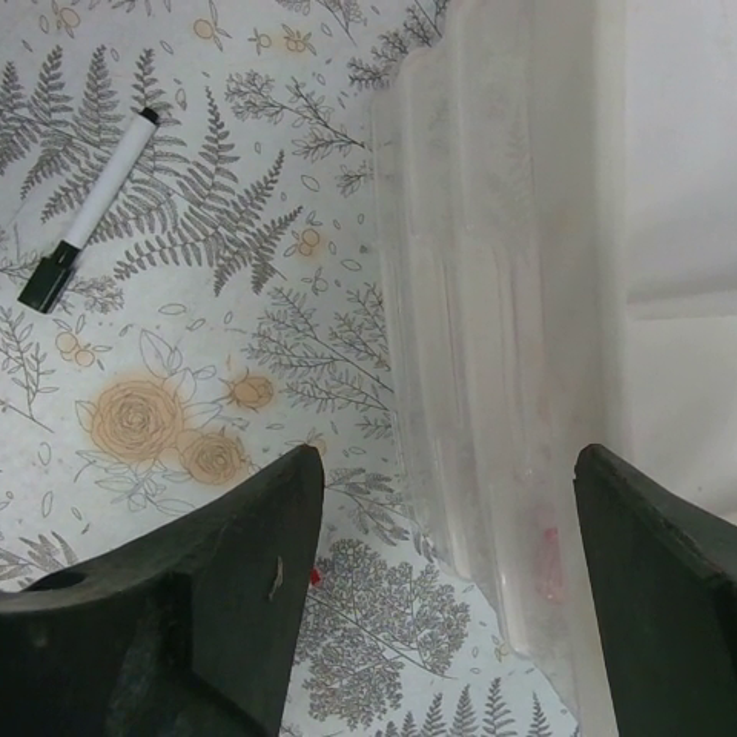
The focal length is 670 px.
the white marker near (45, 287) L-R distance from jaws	Left: 18.1 cm.
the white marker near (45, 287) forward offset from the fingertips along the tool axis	13.7 cm.
